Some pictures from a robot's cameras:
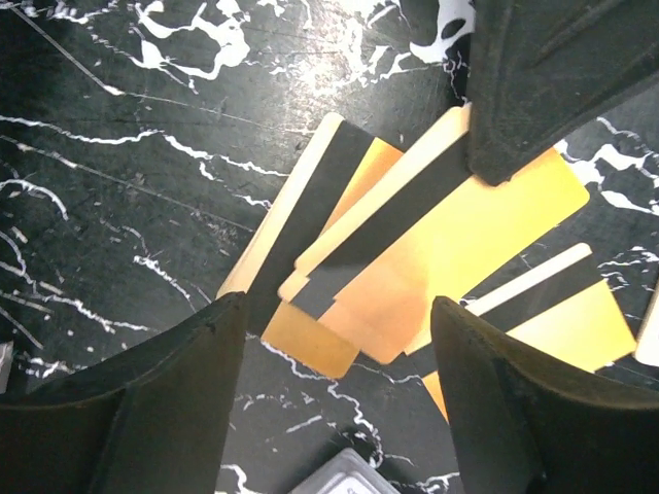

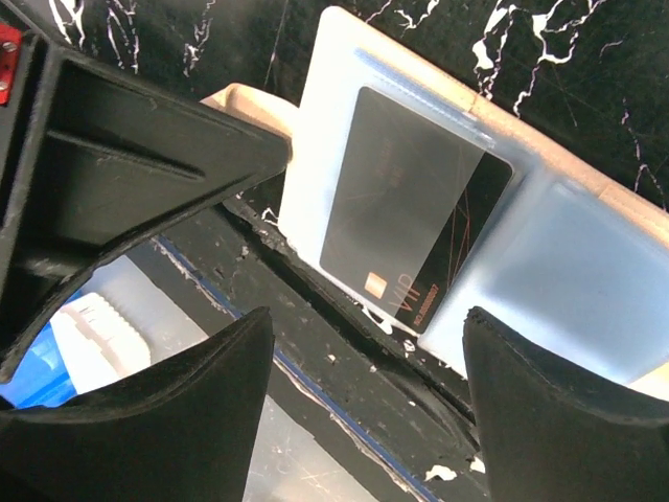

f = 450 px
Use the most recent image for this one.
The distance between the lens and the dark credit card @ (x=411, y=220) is 15.6 cm.
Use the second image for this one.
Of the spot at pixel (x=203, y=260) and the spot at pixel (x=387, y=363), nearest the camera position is the spot at pixel (x=387, y=363).
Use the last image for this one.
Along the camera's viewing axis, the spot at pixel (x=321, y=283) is 23.4 cm out.
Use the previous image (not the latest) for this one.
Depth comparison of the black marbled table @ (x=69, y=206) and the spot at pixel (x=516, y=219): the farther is the black marbled table @ (x=69, y=206).
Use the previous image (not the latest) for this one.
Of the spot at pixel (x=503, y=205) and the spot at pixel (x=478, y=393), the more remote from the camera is the spot at pixel (x=503, y=205).
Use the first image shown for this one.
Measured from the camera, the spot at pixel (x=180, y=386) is 9.0 cm away.
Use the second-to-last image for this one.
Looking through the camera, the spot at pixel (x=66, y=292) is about 18.7 cm away.
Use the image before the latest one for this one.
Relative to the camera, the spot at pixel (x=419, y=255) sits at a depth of 15.0 cm.
